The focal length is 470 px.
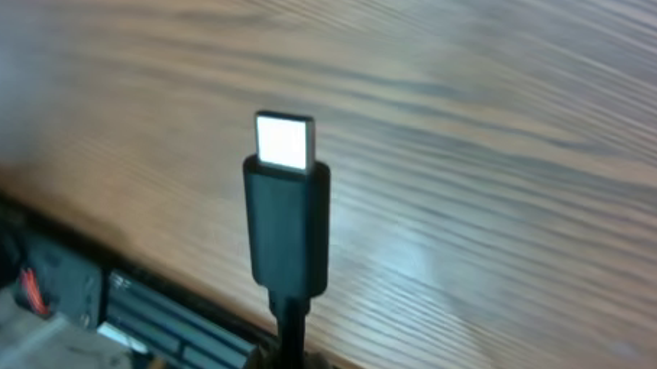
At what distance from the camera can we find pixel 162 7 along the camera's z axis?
26.6 cm

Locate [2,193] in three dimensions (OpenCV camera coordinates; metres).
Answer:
(-0.270, 0.007, 0.371)

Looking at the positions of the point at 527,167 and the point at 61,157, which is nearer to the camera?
the point at 527,167

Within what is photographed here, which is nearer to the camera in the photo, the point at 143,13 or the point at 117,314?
the point at 143,13

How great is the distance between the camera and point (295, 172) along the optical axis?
0.079 m

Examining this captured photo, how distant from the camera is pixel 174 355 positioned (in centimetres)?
35.6

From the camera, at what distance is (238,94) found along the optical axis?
27.2cm

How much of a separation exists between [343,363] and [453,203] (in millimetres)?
146

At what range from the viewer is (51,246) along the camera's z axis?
0.339 metres

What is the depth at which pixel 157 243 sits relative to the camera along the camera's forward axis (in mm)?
338

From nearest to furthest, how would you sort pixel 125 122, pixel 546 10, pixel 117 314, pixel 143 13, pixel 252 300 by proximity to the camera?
pixel 546 10 < pixel 143 13 < pixel 125 122 < pixel 252 300 < pixel 117 314

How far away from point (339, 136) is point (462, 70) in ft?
0.237

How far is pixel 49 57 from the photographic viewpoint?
0.303 metres

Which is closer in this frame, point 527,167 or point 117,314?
point 527,167

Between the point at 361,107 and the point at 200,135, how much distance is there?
10.4 cm

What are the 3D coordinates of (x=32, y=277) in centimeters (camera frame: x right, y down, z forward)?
(-23.7, 7.4, 35.8)

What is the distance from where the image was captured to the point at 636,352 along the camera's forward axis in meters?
0.258

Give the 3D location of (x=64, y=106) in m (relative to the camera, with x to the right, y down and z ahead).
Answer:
(-0.183, -0.054, 0.315)

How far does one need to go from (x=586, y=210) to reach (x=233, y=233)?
0.206 m

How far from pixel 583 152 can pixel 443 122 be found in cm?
6.6

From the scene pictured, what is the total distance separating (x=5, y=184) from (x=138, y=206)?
0.133 m

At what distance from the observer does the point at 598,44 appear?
0.212 metres

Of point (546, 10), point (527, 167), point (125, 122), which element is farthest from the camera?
point (125, 122)
